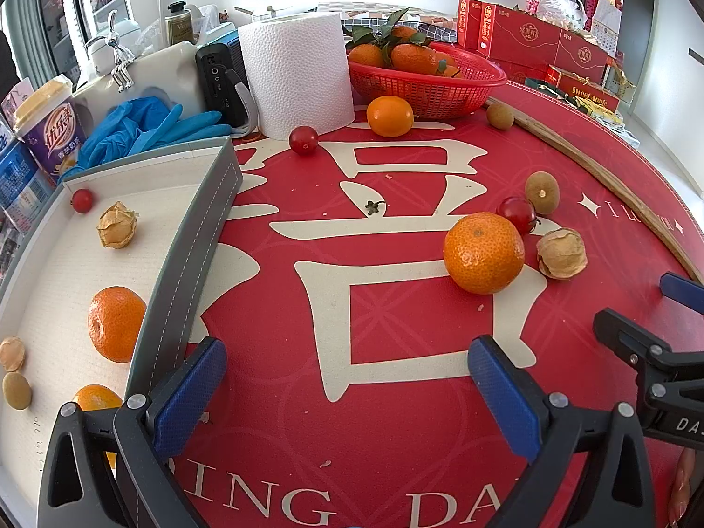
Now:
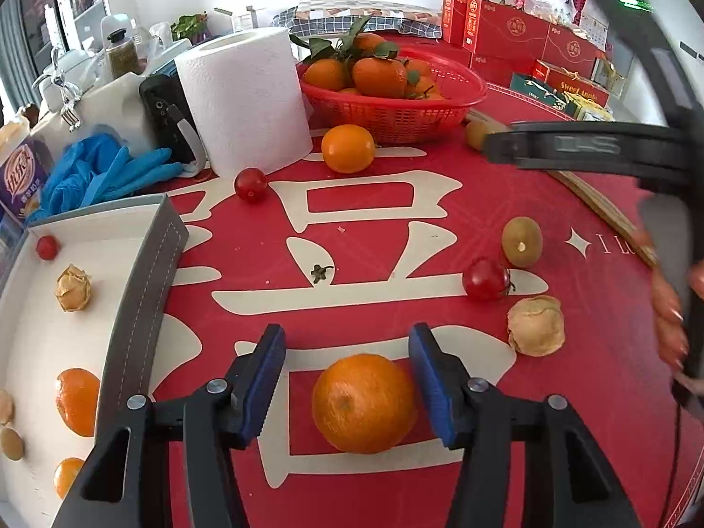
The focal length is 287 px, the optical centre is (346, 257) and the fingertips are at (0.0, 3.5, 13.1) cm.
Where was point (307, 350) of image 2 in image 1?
[366, 266]
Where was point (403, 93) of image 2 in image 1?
[435, 76]
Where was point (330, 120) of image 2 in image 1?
[370, 95]
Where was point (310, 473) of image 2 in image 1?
[372, 382]
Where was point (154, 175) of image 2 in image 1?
[205, 133]
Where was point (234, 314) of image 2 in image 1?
[293, 239]
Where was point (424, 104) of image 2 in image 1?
[455, 82]
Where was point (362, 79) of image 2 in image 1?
[400, 61]
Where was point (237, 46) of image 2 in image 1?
[301, 20]
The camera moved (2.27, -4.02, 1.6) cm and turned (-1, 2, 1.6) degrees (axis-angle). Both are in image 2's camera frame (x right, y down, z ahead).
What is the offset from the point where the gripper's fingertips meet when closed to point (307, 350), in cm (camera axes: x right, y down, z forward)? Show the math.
Same point in image 1: (366, 266)
Lens distortion: small
Without the rotation = (366, 266) rotated by (1, -2, -1.6) degrees = (356, 261)
Parallax in y = 261 − 350 = -89 px
Pixels from centre = 261 − 257 = 4 px
Depth = (focal length × move down − pixels from centre × move ahead) ÷ parallax = (287 × (-4.02) − 4 × 1.6) ÷ (-89) = (-1153.74 − 6.4) ÷ (-89) = -1160.14 ÷ (-89) = 13.0 cm
Right of the camera ≈ -1.8 cm
Down from the camera ≈ 4.4 cm
From the fingertips = (right, down, depth) − fingertips = (-1.8, 4.4, 13.0) − (0.0, 3.5, 13.1) = (-1.8, 0.9, -0.1) cm
Between the fingers? yes
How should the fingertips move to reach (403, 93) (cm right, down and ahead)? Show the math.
Same point in image 1: (435, 76)
Lens distortion: too large to triangulate
Estimated depth ≈ 18.9 cm
Right of the camera ≈ 4.3 cm
Down from the camera ≈ -12.4 cm
From the fingertips = (right, down, depth) − fingertips = (4.3, -12.4, 18.9) − (0.0, 3.5, 13.1) = (4.3, -15.9, 5.8) cm
Between the fingers? no
